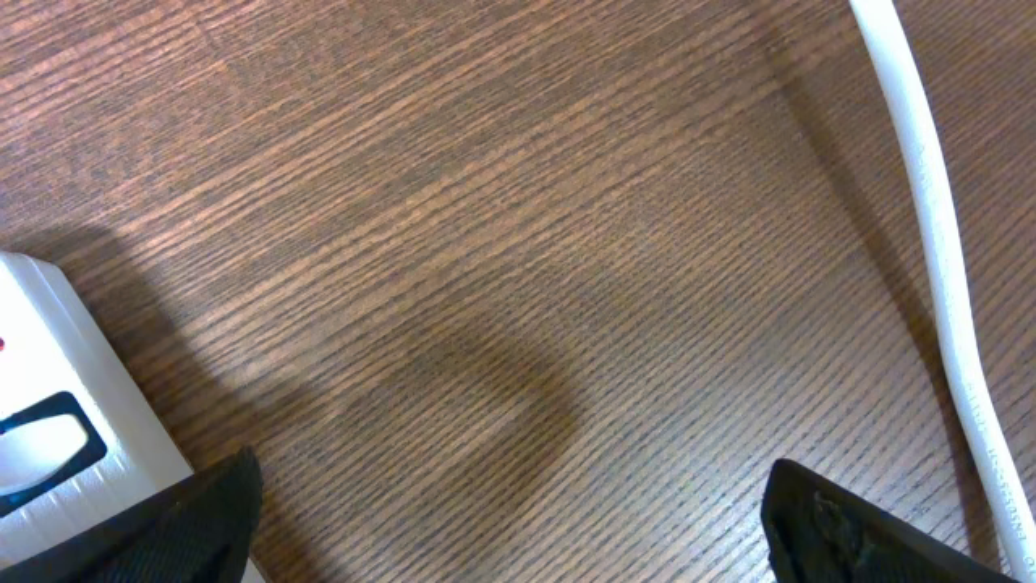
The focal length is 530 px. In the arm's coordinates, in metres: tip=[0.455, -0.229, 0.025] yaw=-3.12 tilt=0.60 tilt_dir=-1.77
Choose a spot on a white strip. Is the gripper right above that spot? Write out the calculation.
White strip: pixel (983, 418)
Where the gripper would land: (492, 453)
Offset right in the image ≈ 0.134 m
Offset up in the image ≈ 0.007 m
Image right, in the arm's axes = (cos(yaw), sin(yaw)) = (cos(-3.12), sin(-3.12)) = (-1.000, -0.022)
Image up, in the arm's axes = (-sin(yaw), cos(yaw)) = (0.022, -1.000)
Move = offset right × image right + offset up × image up = 0.134 × (-1.000, -0.022) + 0.007 × (0.022, -1.000) = (-0.134, -0.010) m
New position = tip + move = (0.455, -0.229) + (-0.134, -0.010) = (0.321, -0.239) m
Distance to move = √((-0.134)² + (-0.010)²) = 0.134 m
Lined up (within 0.02 m)? 0.134 ≥ 0.02, so no
